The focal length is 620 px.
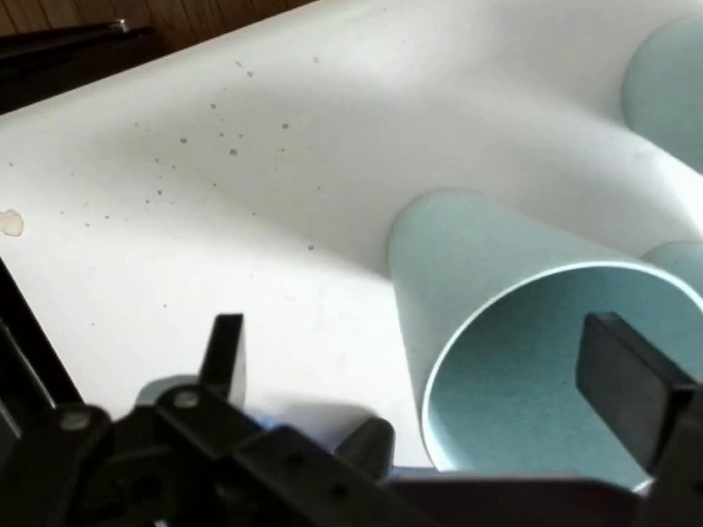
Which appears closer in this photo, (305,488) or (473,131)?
(305,488)

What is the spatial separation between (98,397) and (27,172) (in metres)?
0.120

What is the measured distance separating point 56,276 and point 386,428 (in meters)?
0.182

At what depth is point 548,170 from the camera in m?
0.295

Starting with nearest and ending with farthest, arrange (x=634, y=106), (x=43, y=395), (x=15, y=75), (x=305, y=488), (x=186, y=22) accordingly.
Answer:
(x=305, y=488), (x=634, y=106), (x=43, y=395), (x=15, y=75), (x=186, y=22)

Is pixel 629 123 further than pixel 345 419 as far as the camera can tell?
No

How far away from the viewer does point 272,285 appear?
29.9cm

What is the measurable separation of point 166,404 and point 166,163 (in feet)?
0.598

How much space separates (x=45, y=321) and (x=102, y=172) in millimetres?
82

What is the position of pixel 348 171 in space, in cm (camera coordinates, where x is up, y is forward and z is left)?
(4.1, 28.2, 0.2)

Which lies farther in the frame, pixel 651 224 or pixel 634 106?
pixel 651 224

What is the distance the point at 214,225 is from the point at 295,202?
3.9cm

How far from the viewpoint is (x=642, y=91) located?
0.868ft

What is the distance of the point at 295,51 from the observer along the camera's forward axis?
26.0cm

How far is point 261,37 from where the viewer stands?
258mm

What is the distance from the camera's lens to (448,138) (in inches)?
11.13

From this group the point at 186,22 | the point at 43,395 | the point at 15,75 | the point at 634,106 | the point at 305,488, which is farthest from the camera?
the point at 186,22

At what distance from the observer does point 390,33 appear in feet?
0.861

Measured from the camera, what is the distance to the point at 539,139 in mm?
289

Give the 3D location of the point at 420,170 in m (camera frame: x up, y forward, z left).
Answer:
(0.042, 0.287, -0.031)

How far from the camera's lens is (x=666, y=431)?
131 millimetres

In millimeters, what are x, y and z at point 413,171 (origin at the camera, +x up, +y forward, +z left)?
(42, 286, -28)

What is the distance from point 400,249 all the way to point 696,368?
116 millimetres
